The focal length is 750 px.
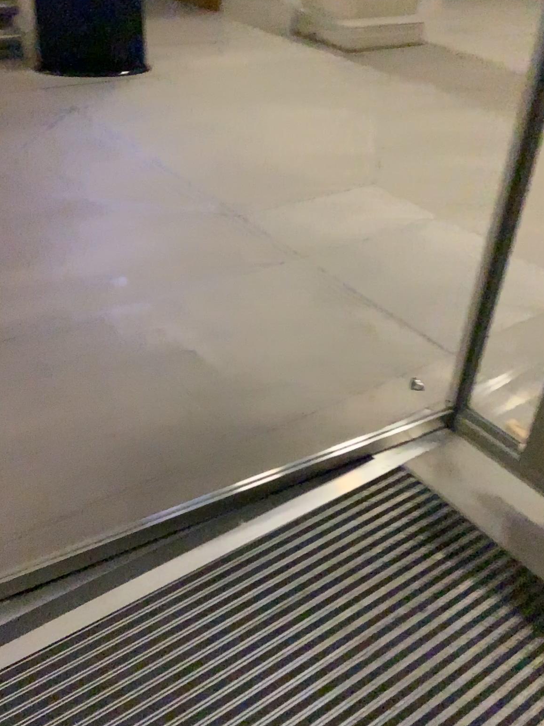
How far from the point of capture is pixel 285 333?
264cm

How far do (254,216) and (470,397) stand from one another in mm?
1505

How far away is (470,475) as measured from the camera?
6.76ft

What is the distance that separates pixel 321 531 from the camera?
186cm

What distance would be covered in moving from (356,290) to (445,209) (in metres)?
0.99

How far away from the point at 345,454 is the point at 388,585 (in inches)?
17.5

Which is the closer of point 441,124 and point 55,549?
point 55,549

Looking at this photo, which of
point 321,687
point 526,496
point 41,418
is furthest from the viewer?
point 41,418

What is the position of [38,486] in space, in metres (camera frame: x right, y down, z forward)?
(-0.60, 0.32, 1.93)

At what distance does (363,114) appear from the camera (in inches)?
191

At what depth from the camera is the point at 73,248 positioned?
3061mm

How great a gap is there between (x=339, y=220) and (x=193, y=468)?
1786 millimetres

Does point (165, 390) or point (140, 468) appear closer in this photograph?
point (140, 468)

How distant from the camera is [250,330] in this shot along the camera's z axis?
2.64 m

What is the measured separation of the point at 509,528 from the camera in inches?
74.9

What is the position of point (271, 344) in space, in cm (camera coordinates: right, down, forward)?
(0, -6, 257)

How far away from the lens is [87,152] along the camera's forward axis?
157 inches

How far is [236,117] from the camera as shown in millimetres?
4649

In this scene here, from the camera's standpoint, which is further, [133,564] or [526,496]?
[526,496]

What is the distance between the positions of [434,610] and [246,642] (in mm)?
434

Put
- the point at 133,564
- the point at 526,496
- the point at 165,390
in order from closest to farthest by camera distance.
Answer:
the point at 133,564, the point at 526,496, the point at 165,390

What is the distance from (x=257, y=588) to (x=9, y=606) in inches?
21.3

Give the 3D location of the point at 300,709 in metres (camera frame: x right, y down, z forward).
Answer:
(0.06, 0.68, 1.47)
